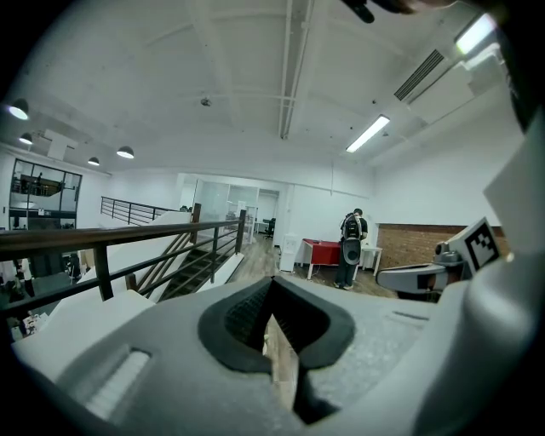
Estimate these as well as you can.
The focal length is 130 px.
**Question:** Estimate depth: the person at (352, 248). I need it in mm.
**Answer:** Roughly 2214 mm.

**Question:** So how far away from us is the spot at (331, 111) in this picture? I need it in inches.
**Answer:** Roughly 83.3 in.

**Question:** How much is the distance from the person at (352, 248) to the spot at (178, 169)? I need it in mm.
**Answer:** Roughly 4957 mm.

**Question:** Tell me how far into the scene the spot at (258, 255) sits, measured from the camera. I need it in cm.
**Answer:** Roughly 385.8 cm.

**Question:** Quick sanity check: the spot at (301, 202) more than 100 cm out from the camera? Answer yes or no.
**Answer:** Yes.

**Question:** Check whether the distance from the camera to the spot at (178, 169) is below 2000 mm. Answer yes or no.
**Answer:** No.

